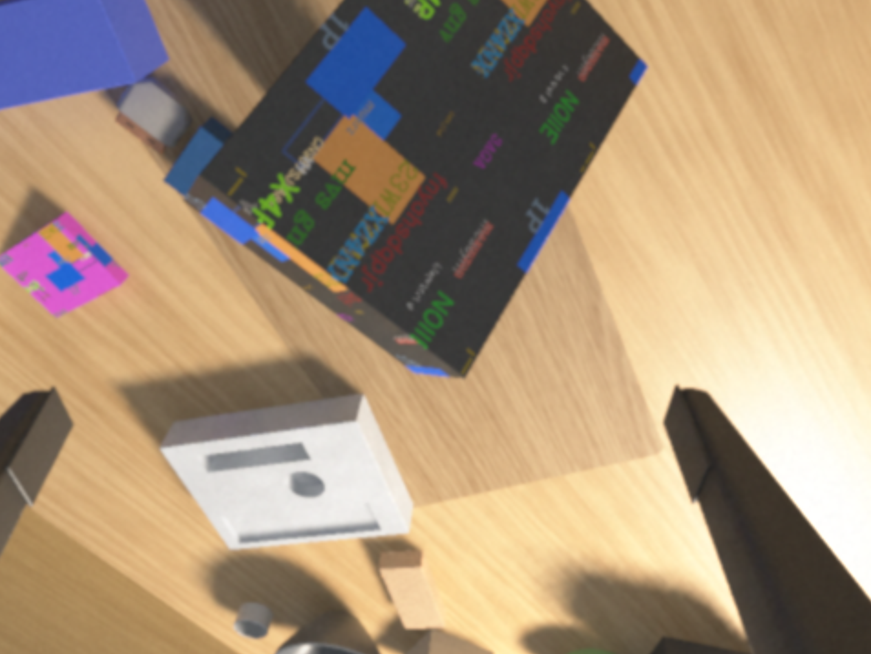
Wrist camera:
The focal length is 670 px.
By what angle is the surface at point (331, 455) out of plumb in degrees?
90 deg
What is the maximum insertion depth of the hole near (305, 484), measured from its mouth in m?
0.012 m
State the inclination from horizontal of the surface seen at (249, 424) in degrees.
90 deg
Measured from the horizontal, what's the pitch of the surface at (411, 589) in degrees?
0 deg
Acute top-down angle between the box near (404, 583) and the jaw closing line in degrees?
77 deg
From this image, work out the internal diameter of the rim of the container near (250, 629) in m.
0.030 m
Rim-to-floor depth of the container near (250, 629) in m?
0.013 m
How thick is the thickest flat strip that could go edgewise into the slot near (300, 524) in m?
0.034 m
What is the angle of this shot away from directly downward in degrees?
38 deg
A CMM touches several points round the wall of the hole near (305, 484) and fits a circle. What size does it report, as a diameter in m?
0.031 m
